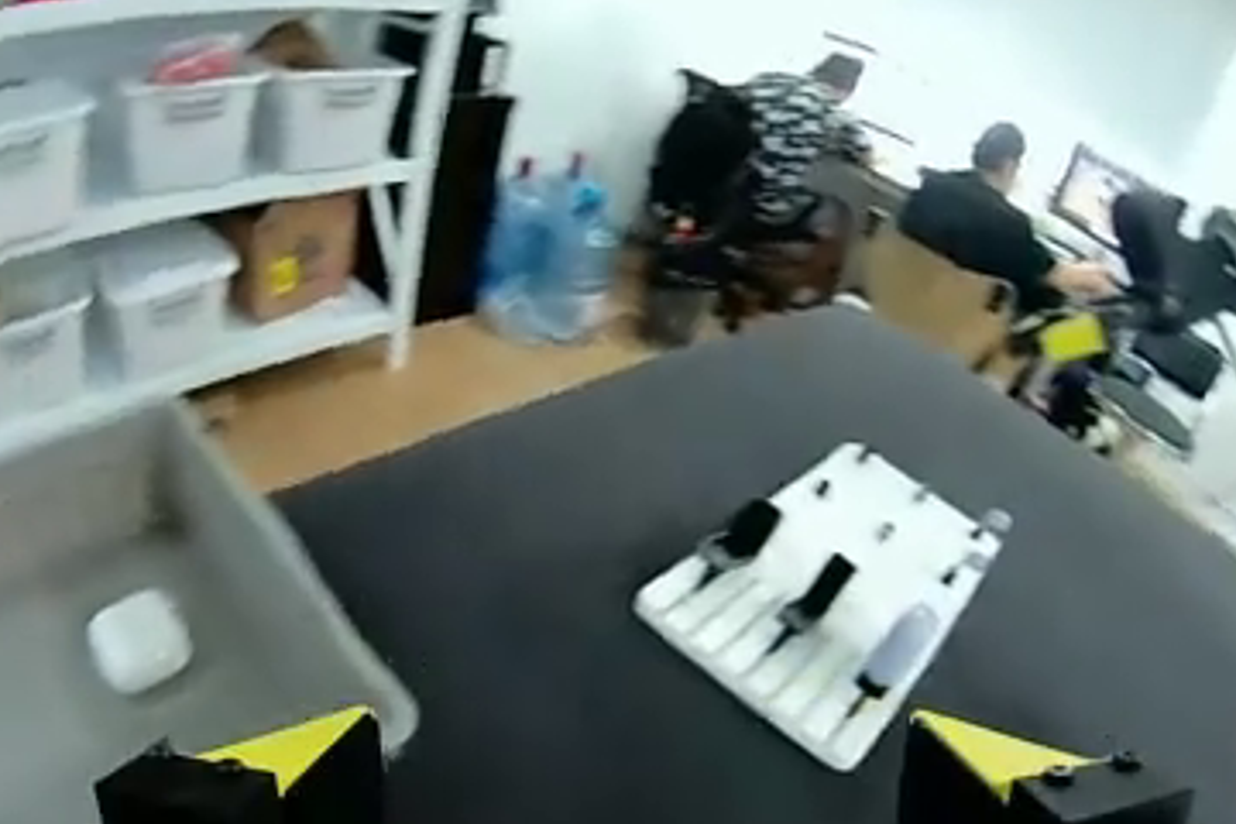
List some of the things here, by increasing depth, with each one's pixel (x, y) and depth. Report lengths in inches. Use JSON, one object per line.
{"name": "white object", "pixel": [142, 640], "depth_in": 10.9}
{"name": "black handled tool", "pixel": [911, 633], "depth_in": 14.4}
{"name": "black handled tool", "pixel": [839, 571], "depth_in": 16.6}
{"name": "black handled tool", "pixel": [750, 527], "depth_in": 17.6}
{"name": "white object", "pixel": [911, 547], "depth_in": 20.4}
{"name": "white storage bin", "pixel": [180, 135], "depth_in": 42.0}
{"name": "white storage bin", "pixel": [163, 290], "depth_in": 48.5}
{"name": "white storage bin", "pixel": [345, 118], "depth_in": 51.7}
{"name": "cardboard box", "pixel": [296, 255], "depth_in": 62.3}
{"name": "office chair", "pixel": [949, 307], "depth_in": 68.0}
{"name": "computer monitor", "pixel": [1086, 193], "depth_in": 88.1}

